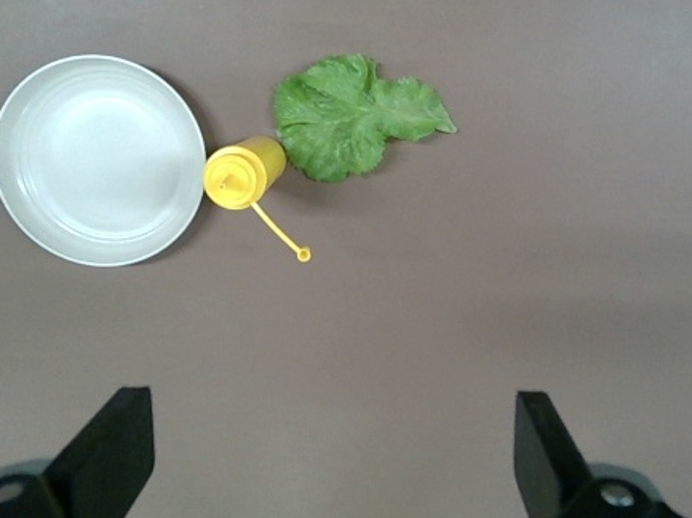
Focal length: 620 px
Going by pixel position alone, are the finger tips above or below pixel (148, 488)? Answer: Above
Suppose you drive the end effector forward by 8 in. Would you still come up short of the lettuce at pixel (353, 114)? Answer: Yes
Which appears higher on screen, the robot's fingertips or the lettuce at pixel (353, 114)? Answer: The lettuce at pixel (353, 114)
